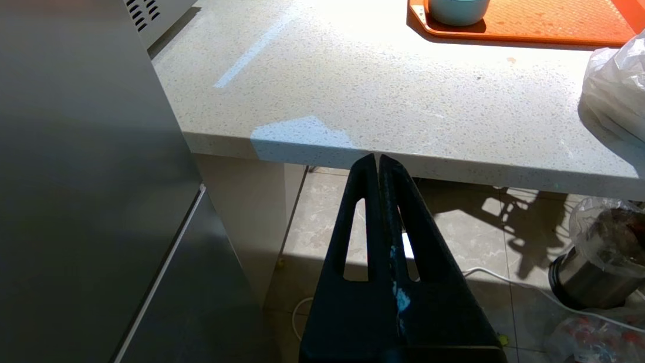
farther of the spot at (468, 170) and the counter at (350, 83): counter at (350, 83)
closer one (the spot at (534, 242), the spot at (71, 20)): spot at (71, 20)
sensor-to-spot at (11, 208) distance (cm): 26.8
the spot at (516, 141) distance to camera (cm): 46.3
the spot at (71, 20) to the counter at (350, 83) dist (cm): 37.0
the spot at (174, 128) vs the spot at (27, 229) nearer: spot at (27, 229)
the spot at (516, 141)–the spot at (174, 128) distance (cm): 41.4
